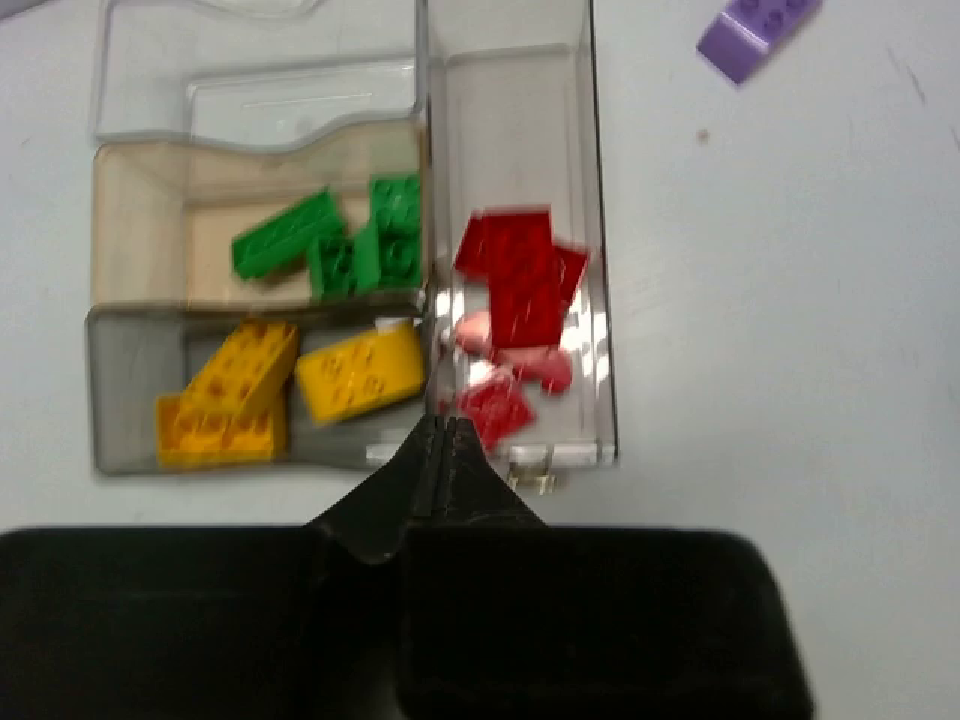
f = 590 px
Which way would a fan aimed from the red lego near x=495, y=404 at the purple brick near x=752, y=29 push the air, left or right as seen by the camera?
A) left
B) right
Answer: B) right
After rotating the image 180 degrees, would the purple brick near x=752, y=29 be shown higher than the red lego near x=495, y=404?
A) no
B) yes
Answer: A) no
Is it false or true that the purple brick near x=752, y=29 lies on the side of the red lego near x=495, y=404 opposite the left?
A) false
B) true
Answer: B) true
